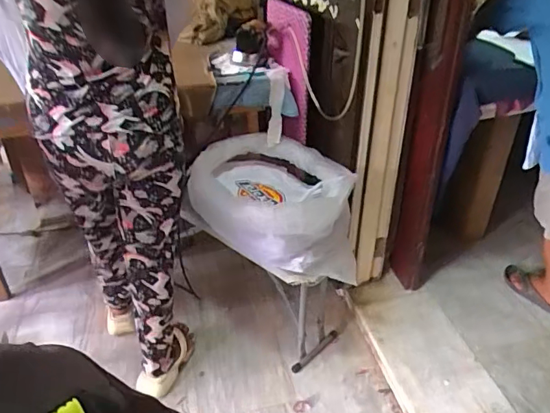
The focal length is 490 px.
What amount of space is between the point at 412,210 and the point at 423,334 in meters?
0.423

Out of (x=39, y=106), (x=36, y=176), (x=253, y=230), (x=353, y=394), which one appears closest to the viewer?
(x=39, y=106)

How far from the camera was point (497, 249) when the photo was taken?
1988 mm

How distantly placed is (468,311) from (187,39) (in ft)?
4.713

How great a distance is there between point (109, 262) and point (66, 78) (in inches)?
26.06

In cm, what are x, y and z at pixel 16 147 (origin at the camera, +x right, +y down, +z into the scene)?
(-112.5, -25.6, 213.7)

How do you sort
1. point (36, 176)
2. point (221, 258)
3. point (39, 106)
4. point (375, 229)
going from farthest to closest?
point (36, 176) → point (221, 258) → point (375, 229) → point (39, 106)

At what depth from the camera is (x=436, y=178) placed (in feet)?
5.399

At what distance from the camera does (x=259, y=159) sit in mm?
1661

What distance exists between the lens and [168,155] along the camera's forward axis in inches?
45.61

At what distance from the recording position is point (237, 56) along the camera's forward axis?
1.598 meters

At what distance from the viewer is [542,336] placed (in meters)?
1.674

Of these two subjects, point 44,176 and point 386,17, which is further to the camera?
point 44,176

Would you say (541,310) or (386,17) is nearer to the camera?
(386,17)

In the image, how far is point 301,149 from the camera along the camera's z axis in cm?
160.7

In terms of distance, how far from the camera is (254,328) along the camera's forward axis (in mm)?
1958

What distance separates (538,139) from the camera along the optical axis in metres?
1.567

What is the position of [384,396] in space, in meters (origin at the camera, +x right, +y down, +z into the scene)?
(0.340, 0.591, 1.528)

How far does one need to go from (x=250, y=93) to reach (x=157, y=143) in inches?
21.73

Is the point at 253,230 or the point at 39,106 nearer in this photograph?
the point at 39,106

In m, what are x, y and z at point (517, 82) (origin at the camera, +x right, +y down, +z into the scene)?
(0.714, -0.365, 1.443)

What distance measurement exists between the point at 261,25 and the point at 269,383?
1.104 m

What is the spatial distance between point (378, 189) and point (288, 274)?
0.484m
